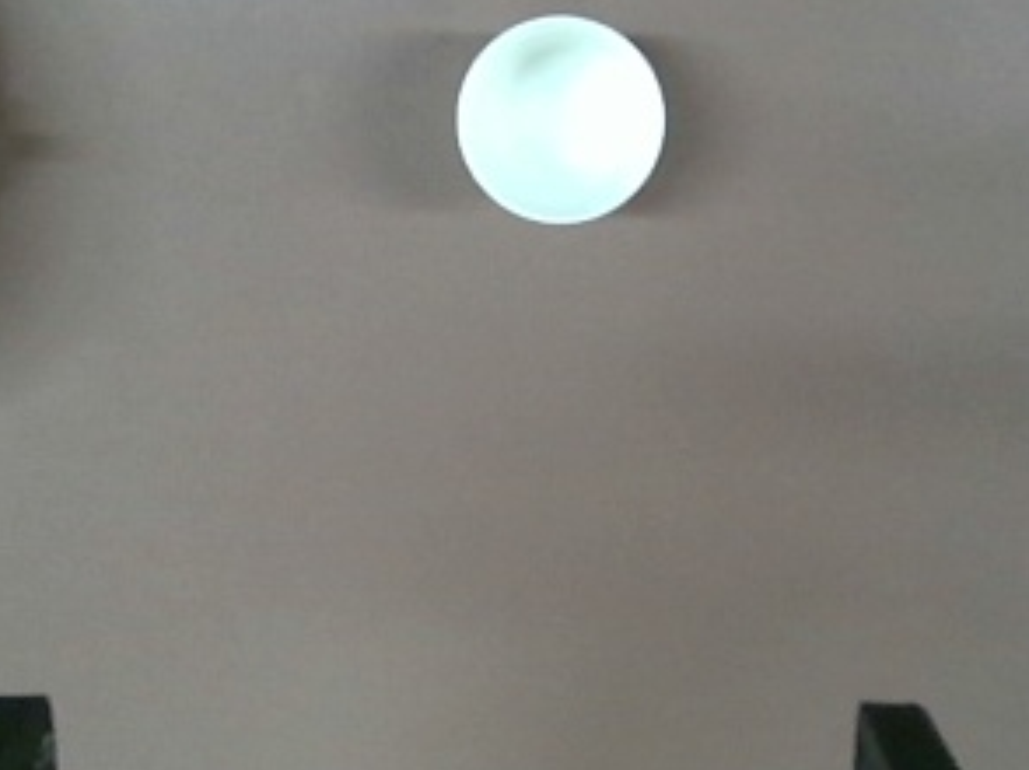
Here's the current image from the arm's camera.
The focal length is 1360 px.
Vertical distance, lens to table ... 58.8 centimetres
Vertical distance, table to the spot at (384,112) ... 0.0 centimetres
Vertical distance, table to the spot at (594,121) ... 7.5 centimetres
